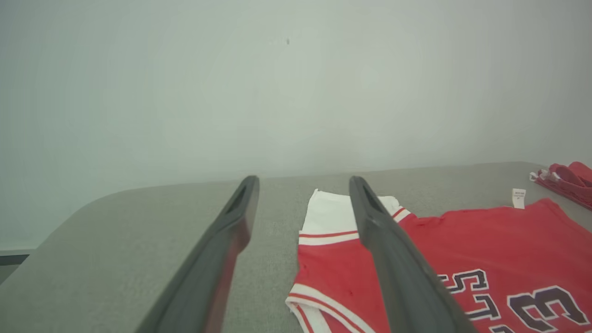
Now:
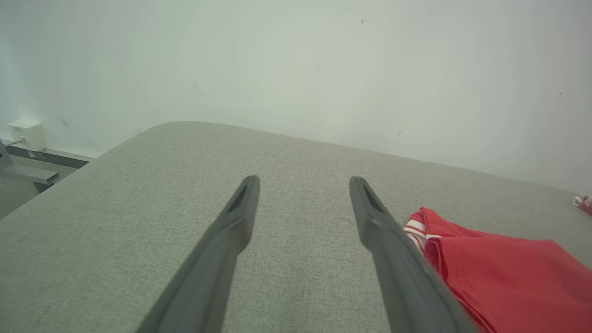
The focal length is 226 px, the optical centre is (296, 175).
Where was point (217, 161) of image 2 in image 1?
[153, 252]
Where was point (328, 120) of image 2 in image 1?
[278, 148]
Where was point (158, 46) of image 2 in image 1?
[64, 111]
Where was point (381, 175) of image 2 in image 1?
[343, 212]
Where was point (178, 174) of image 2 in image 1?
[105, 288]
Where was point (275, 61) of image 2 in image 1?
[205, 101]
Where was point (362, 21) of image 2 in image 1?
[286, 43]
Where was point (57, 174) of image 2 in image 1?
out of view
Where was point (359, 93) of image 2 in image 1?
[301, 115]
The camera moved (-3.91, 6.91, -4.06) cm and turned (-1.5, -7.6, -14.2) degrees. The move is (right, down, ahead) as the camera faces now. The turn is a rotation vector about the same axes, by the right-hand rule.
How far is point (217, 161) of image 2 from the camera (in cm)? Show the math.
Same point in image 1: (153, 252)
Lens distortion: small
Corrected for the turn = (153, 252) rotated by (1.5, 7.6, 14.2) degrees = (180, 209)
Shift in y = 209 - 161 = 48 px
Pixels from centre = 209 - 175 = 34 px
Depth = (focal length · move down - pixels from centre · move ahead) / shift = (226 · 6.91 - 34 · (-4.06)) / 48 = (1561.66 - (-138.04)) / 48 = 1699.7 / 48 = 35.4 cm
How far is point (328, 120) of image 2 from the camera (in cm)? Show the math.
Same point in image 1: (278, 148)
Lens distortion: small
Corrected for the turn = (278, 148) rotated by (1.5, 7.6, 14.2) degrees = (316, 142)
Shift in y = 142 - 120 = 22 px
Pixels from centre = 142 - 175 = -33 px
Depth = (focal length · move down - pixels from centre · move ahead) / shift = (226 · 6.91 - (-33) · (-4.06)) / 22 = (1561.66 - 133.98) / 22 = 1427.68 / 22 = 64.9 cm
